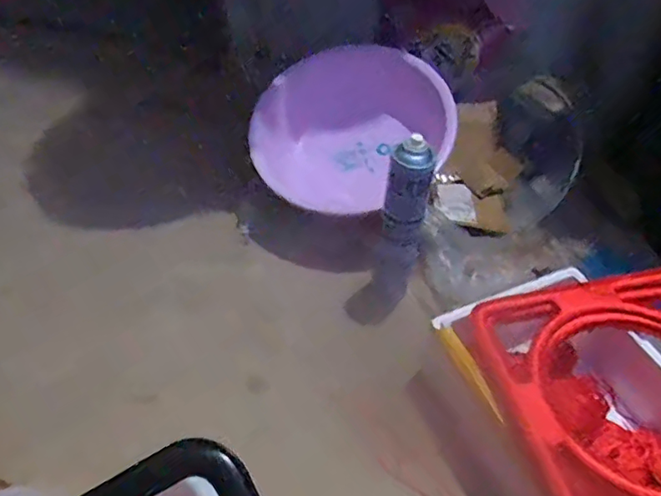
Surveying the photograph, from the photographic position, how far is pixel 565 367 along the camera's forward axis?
2.714 ft

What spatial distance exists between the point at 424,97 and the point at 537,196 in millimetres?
330

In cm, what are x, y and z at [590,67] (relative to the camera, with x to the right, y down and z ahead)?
(47.0, -32.7, 98.9)

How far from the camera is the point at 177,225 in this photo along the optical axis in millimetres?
978

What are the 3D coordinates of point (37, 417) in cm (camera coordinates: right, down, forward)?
(-43.4, 25.1, 81.2)

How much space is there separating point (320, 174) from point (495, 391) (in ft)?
2.075

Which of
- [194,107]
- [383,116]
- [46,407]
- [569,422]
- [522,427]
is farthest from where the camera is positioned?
[383,116]

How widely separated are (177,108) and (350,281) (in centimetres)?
43.7

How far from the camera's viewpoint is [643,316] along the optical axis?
2.488ft

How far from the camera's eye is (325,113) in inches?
44.74

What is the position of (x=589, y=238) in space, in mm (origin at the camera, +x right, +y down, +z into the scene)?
(527, -20, 1113)

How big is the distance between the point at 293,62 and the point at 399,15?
271 mm

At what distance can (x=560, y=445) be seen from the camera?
627 millimetres

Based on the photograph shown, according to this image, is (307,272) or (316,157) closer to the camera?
(307,272)

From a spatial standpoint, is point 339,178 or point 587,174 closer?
point 587,174

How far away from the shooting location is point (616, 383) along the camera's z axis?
2.584 ft

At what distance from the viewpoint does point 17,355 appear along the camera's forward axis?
2.684ft

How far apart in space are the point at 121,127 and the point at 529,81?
797 millimetres

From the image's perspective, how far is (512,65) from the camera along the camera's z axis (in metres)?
1.118

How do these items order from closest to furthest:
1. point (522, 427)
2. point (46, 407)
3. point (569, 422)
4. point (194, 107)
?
1. point (522, 427)
2. point (569, 422)
3. point (46, 407)
4. point (194, 107)

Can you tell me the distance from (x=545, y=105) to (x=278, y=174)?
1.872ft

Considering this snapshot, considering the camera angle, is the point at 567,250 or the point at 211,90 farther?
the point at 567,250

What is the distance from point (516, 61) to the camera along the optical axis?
110.7 cm
